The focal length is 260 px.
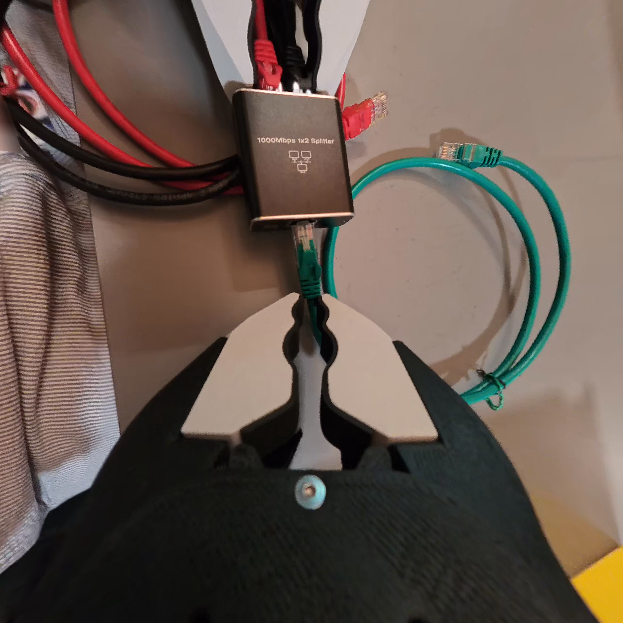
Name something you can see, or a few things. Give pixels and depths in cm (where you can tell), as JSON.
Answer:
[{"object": "switch", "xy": [293, 155], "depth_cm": 12.2}, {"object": "green cord", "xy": [526, 236]}, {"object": "green plug", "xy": [304, 252], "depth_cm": 13.5}, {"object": "bare table", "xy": [455, 84], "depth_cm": 19.8}]

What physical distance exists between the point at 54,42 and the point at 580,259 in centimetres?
39.1

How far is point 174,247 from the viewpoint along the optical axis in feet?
0.460

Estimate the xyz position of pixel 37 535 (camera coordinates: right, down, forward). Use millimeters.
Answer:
(-202, 165, 193)

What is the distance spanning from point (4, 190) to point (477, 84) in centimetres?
34.7

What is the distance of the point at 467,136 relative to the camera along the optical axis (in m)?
0.199

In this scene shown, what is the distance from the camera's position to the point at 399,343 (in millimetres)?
96

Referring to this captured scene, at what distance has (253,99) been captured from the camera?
117 millimetres

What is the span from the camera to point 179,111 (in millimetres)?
144

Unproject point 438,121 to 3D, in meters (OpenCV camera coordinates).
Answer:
(0.094, -0.140, 0.192)

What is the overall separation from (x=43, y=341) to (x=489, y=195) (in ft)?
1.123

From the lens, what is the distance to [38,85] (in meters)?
0.120

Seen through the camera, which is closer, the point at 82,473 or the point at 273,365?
the point at 273,365

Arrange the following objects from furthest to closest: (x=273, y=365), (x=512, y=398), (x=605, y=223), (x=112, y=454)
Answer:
(x=605, y=223), (x=512, y=398), (x=273, y=365), (x=112, y=454)

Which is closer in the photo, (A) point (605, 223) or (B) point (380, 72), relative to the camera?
(B) point (380, 72)

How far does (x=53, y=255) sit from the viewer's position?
0.633 feet

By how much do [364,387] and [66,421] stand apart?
0.236 metres

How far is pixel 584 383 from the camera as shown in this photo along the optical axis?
0.221m
